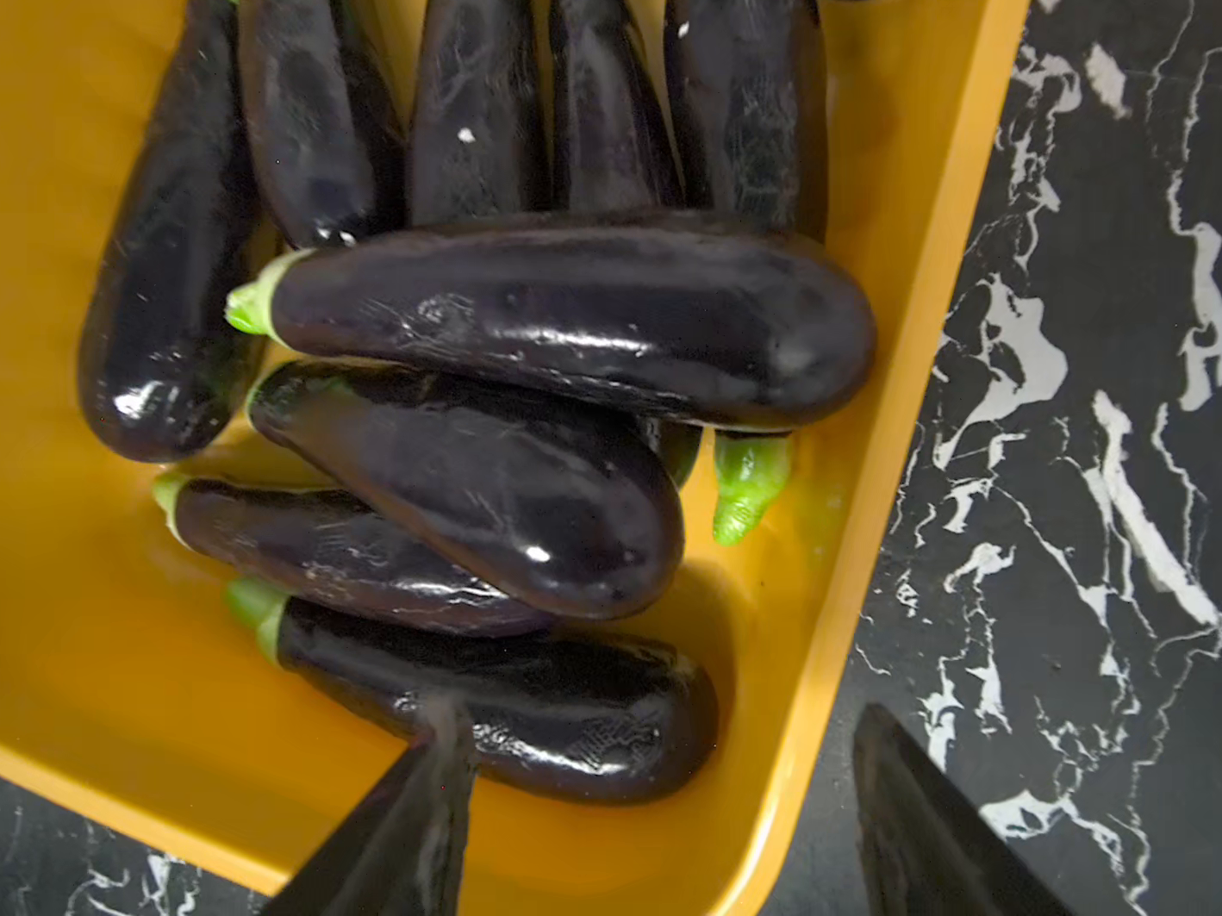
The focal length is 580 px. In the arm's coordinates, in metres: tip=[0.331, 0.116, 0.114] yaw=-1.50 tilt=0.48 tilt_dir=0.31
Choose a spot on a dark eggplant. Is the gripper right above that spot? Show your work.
Dark eggplant: at (323, 131)
Spot straight below the gripper: (703, 574)
Gap right in the picture: about -0.107 m
Gap up in the picture: about 0.123 m
Picture right, in the arm's axes = (cos(yaw), sin(yaw)) = (cos(-1.50), sin(-1.50)) = (0.071, -0.997)
Picture up, in the arm's axes = (-sin(yaw), cos(yaw)) = (0.997, 0.071)
Move = gap right * picture right + gap up * picture up = -0.107 * (0.071, -0.997) + 0.123 * (0.997, 0.071) = (0.115, 0.115) m
New position = tip + move = (0.331, 0.116) + (0.115, 0.115) = (0.446, 0.231) m
Distance to move = sqrt(0.115^2 + 0.115^2) = 0.163 m
Lined up (within 0.02 m)? 0.163 >= 0.02, so no
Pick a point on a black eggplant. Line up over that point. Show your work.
Black eggplant: at (594, 719)
Spot straight below the gripper: (703, 574)
Gap right in the picture: about -0.027 m
Gap up in the picture: about -0.030 m
Picture right, in the arm's axes = (cos(yaw), sin(yaw)) = (cos(-1.50), sin(-1.50)) = (0.071, -0.997)
Picture up, in the arm's axes = (-sin(yaw), cos(yaw)) = (0.997, 0.071)
Move = gap right * picture right + gap up * picture up = -0.027 * (0.071, -0.997) + (-0.030) * (0.997, 0.071) = (-0.032, 0.025) m
New position = tip + move = (0.331, 0.116) + (-0.032, 0.025) = (0.299, 0.141) m
Distance to move = sqrt((-0.032)^2 + 0.025^2) = 0.041 m
Already lined up (within 0.02 m)? 0.041 >= 0.02, so no
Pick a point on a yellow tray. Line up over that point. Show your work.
Yellow tray: at (59, 648)
Spot straight below the gripper: (703, 574)
Gap right in the picture: about -0.189 m
Gap up in the picture: about -0.018 m
Picture right, in the arm's axes = (cos(yaw), sin(yaw)) = (cos(-1.50), sin(-1.50)) = (0.071, -0.997)
Picture up, in the arm's axes = (-sin(yaw), cos(yaw)) = (0.997, 0.071)
Move = gap right * picture right + gap up * picture up = -0.189 * (0.071, -0.997) + (-0.018) * (0.997, 0.071) = (-0.031, 0.187) m
New position = tip + move = (0.331, 0.116) + (-0.031, 0.187) = (0.300, 0.303) m
Distance to move = sqrt((-0.031)^2 + 0.187^2) = 0.190 m
Already lined up (within 0.02 m)? 0.190 >= 0.02, so no
